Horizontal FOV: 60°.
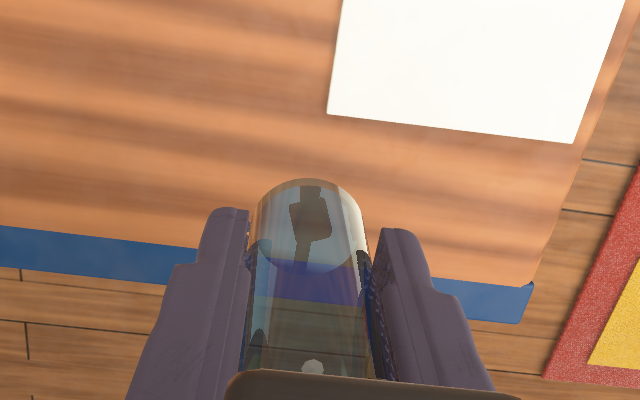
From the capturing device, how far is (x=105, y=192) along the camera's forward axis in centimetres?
45.0

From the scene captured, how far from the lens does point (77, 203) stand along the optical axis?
454mm

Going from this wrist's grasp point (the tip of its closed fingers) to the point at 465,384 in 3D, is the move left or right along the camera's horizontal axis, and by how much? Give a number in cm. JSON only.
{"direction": "right", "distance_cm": 3.0}

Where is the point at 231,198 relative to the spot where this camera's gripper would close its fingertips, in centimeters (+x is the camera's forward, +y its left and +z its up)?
(29.9, 7.0, 1.8)

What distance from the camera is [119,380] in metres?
1.52

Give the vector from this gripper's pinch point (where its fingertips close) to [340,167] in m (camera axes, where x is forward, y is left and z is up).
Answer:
(0.290, -0.020, 0.043)

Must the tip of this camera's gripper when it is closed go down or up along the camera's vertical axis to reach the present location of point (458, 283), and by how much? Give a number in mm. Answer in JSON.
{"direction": "down", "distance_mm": 59}

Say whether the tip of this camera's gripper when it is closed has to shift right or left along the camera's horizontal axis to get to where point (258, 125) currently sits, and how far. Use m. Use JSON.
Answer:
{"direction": "left", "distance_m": 0.045}

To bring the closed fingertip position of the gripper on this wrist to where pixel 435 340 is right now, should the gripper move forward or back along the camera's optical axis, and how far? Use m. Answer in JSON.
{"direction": "back", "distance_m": 0.046}

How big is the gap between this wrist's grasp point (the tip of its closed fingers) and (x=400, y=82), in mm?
283

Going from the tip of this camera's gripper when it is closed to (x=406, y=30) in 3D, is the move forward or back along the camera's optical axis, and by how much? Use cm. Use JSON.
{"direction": "forward", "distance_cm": 23.9}

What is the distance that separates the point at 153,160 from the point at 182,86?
0.07m

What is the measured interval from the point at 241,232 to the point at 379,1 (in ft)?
0.97

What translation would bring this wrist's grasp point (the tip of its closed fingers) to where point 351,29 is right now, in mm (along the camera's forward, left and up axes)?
(237, -26, 139)

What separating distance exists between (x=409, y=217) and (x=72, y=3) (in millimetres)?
304

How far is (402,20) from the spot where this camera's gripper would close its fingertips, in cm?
28.3

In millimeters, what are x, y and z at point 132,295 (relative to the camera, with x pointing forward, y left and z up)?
(1395, 474, -241)

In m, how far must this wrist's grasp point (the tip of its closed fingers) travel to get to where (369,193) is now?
0.30

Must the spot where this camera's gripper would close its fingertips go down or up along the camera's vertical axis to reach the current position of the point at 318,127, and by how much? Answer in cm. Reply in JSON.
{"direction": "up", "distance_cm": 7.4}

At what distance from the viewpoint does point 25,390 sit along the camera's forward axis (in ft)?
5.01
